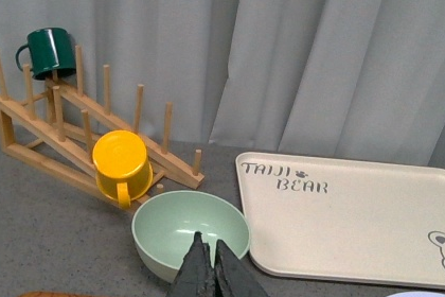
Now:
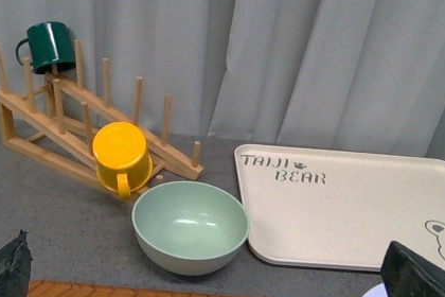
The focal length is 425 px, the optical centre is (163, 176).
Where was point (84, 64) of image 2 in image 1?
[84, 70]
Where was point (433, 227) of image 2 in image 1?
[437, 238]
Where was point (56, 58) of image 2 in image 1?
[57, 64]
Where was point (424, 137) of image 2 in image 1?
[427, 146]
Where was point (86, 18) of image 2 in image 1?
[87, 24]
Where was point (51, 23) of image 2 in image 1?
[52, 29]
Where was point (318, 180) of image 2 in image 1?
[320, 189]
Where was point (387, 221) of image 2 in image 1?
[389, 231]
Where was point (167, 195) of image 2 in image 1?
[168, 205]
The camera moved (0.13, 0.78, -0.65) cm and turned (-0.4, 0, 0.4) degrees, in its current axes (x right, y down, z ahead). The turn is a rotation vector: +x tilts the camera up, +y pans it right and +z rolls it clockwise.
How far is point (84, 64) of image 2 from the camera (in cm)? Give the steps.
In image 1: (84, 70)
Lens distortion: small
Corrected for the turn = (84, 70) rotated by (0.4, 0, -0.4) degrees = (83, 67)
Parallax in y = 67 - 64 = 3 px, too small to triangulate
Depth ≈ 72.1 cm
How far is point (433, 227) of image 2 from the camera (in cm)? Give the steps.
In image 1: (437, 238)
Lens distortion: small
Corrected for the turn = (437, 238) rotated by (0.4, 0, -0.4) degrees = (437, 233)
Parallax in y = 233 - 227 = 6 px, too small to triangulate
Depth ≈ 59.1 cm
